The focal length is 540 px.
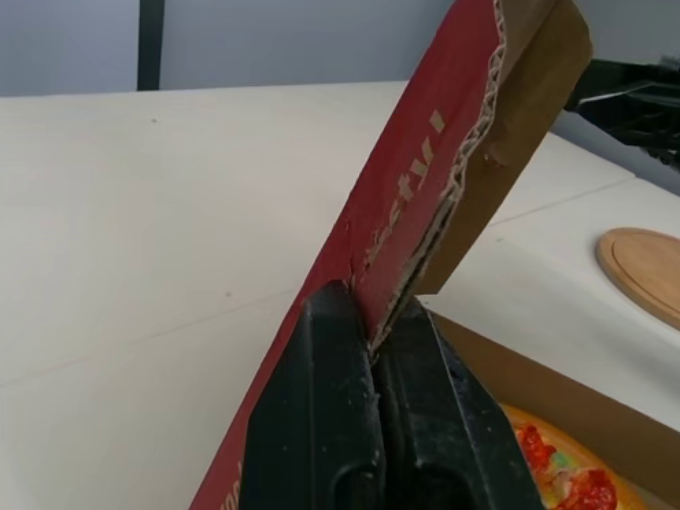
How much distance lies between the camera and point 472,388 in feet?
0.222

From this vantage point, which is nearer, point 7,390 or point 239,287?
point 7,390

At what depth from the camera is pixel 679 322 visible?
19.29 inches

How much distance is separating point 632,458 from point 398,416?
12.80 inches

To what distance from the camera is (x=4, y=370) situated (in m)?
0.287

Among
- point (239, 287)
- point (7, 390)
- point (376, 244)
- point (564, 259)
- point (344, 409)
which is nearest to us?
point (344, 409)

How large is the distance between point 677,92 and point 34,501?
33.0cm

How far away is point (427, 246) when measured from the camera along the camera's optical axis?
0.237 feet

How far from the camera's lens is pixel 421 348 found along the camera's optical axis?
71 millimetres

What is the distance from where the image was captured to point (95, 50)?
0.815m

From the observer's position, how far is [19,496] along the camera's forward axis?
234 mm

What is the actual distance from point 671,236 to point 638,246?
7.8 centimetres

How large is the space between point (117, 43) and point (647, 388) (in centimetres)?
83.5

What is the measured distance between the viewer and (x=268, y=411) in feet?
0.207

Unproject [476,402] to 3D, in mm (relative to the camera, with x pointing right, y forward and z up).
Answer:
(16, 66, -18)

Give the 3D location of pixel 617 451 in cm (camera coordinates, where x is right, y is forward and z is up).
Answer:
(16.2, 32.8, -11.6)

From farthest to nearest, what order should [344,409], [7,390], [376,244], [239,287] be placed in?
[239,287] → [7,390] → [376,244] → [344,409]

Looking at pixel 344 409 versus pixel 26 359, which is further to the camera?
pixel 26 359

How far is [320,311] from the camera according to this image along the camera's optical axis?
7.3cm

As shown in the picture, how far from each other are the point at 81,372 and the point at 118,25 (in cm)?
69.7

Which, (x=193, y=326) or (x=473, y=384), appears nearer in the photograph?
(x=473, y=384)

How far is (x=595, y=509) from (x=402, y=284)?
271 millimetres

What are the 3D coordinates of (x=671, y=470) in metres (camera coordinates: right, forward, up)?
(0.187, 0.318, -0.122)
